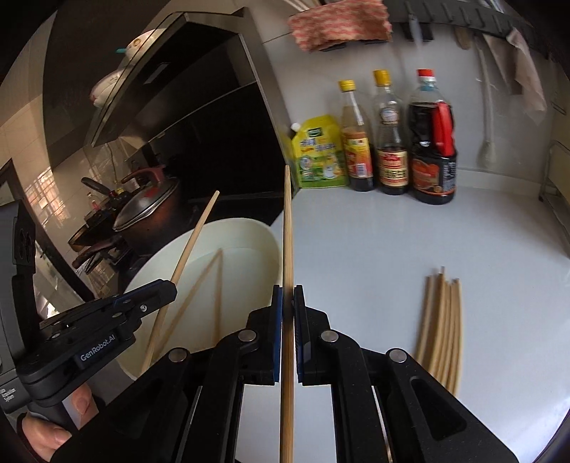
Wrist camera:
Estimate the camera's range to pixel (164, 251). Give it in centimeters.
36.7

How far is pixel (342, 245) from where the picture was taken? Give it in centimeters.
35.4

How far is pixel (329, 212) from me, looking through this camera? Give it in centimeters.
43.9

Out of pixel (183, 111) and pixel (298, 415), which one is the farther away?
pixel (183, 111)

